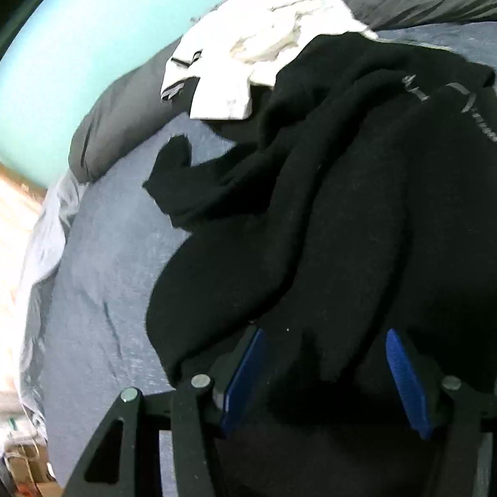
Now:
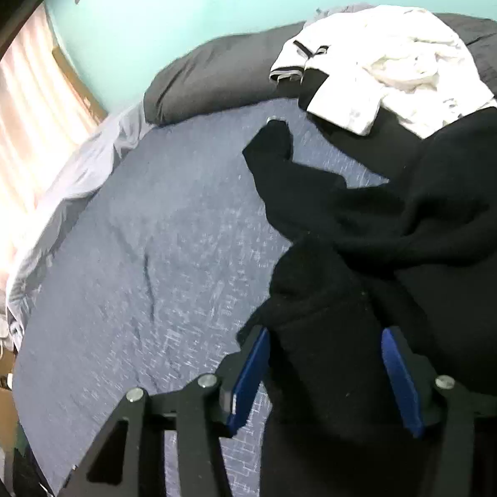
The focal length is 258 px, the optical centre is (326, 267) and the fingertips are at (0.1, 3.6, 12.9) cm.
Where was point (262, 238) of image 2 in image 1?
[176, 249]
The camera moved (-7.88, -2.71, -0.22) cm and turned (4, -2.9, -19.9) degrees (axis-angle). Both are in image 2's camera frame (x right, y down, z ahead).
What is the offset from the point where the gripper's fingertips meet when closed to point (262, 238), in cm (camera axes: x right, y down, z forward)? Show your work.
In image 1: (176, 249)
Lens distortion: too large to triangulate
Depth ≈ 29.5 cm
Right of the camera ≈ -7.5 cm
Down from the camera ≈ -3.4 cm
Offset = (right, down, depth) - fingertips = (-7.5, -3.4, 29.5) - (0.1, 3.6, 12.9) = (-7.6, -7.0, 16.6) cm
Would closing now pinch that exact spot? no
